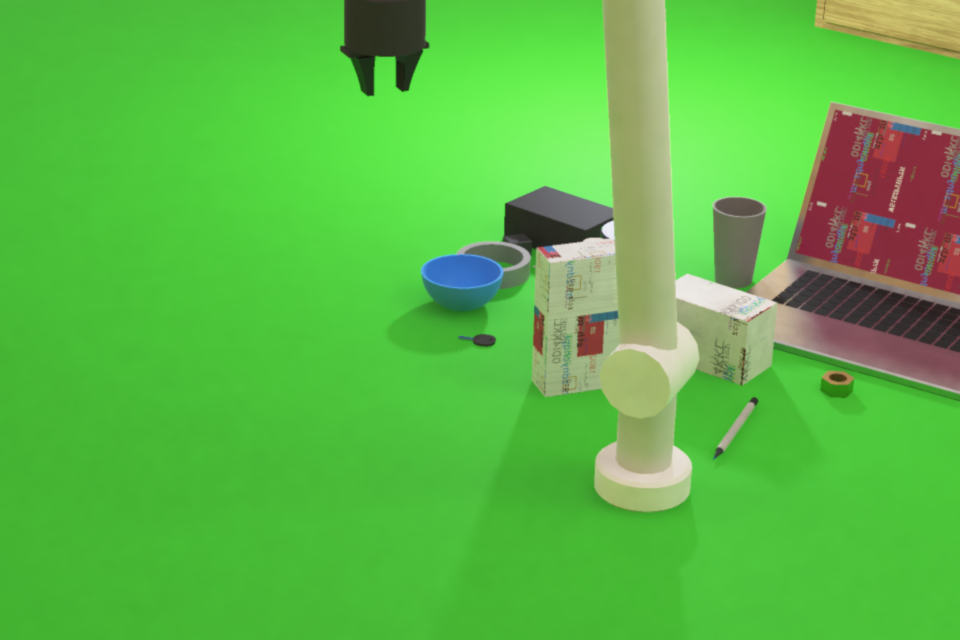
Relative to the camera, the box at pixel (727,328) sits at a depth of two hundred twenty centimetres.
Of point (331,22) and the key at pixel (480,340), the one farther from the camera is point (331,22).
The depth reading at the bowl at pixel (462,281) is two hundred forty-two centimetres.
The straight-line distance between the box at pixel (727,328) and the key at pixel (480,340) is thirty centimetres.
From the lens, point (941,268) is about two hundred forty-one centimetres away.
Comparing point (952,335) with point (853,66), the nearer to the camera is point (952,335).
